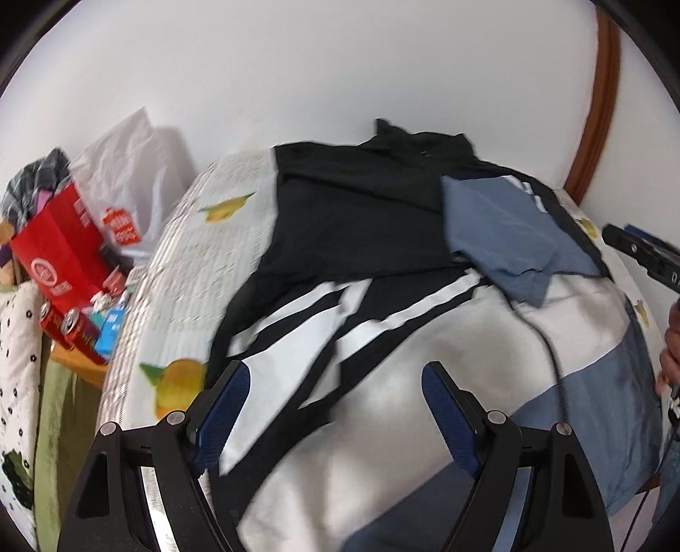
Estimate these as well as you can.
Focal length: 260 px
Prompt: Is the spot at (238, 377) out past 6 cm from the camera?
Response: yes

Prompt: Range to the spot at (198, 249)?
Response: around 27.3 cm

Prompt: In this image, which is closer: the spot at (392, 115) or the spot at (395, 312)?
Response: the spot at (395, 312)

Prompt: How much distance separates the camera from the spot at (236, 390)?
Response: around 9.4 cm

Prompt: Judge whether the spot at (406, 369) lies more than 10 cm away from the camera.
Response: yes

